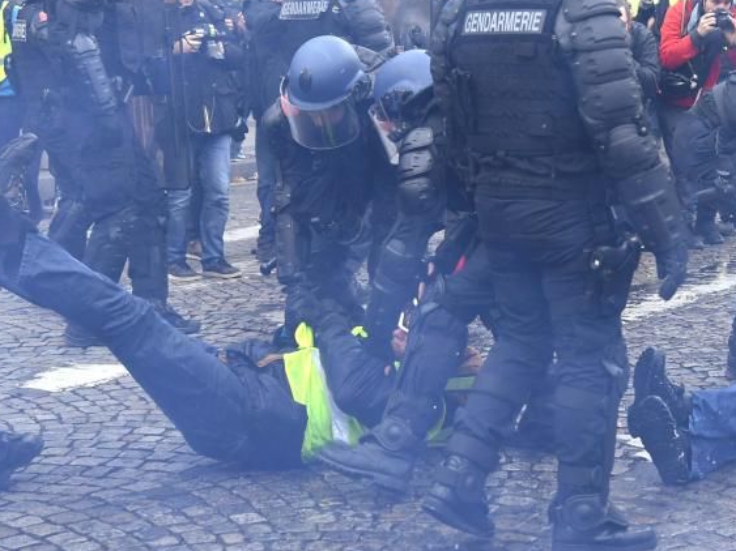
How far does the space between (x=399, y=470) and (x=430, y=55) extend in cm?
141

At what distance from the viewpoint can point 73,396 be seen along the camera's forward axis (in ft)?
21.1

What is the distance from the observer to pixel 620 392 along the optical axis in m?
4.57

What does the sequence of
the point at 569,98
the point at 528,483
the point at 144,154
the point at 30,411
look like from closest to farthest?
the point at 569,98 < the point at 528,483 < the point at 30,411 < the point at 144,154

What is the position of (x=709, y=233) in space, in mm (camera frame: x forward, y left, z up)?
(9854, -2304, 287)

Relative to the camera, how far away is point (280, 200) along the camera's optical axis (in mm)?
5642

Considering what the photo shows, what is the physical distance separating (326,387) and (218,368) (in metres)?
0.47

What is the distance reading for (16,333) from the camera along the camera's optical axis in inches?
301

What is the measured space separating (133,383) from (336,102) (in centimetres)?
198

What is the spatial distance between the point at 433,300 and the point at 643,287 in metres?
3.61

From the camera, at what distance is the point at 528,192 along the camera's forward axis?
4433 mm

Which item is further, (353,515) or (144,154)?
(144,154)

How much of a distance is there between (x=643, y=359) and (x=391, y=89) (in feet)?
4.31

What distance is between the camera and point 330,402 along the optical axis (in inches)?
209

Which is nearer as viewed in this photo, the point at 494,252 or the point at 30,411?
the point at 494,252

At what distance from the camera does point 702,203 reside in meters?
6.73

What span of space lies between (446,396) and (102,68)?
9.58ft

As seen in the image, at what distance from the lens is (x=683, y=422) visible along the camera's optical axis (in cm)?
503

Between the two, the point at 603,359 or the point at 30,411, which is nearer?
the point at 603,359

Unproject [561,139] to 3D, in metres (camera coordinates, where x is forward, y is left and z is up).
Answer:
(4.34, -0.57, 0.40)

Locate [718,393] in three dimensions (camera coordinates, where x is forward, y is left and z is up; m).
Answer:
(5.21, -1.25, -0.42)

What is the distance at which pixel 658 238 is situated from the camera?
4.31 metres

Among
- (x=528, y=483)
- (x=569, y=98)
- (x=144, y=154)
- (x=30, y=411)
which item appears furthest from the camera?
(x=144, y=154)
